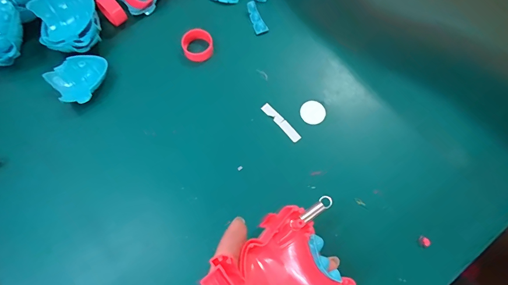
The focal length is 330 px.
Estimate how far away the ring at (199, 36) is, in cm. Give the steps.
Edge pixels: (197, 28), (197, 62)
Real size ≈ 3.0 cm
Size in the image = 62 − 28 = 34 px
Distance from the camera = focal length × real size / size in the image = 330 × 3.0 / 34 = 29.1 cm
